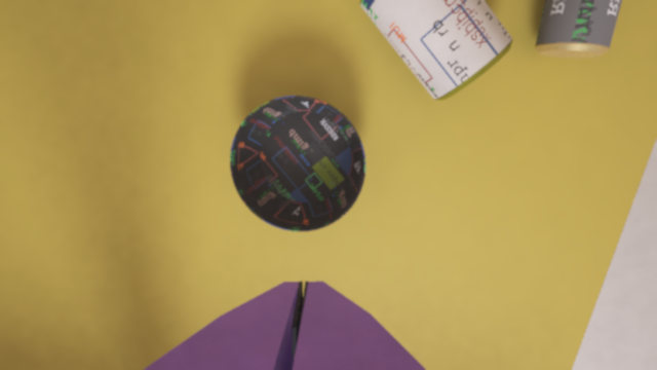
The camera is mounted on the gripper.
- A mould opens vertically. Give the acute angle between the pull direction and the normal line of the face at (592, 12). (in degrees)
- 5 degrees
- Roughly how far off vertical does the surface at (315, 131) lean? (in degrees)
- 90 degrees
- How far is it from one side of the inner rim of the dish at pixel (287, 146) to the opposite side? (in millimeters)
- 122 mm
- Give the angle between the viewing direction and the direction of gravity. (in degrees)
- 15 degrees
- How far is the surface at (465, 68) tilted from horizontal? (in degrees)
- 16 degrees
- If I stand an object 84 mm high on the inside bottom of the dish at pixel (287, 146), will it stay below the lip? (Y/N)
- N
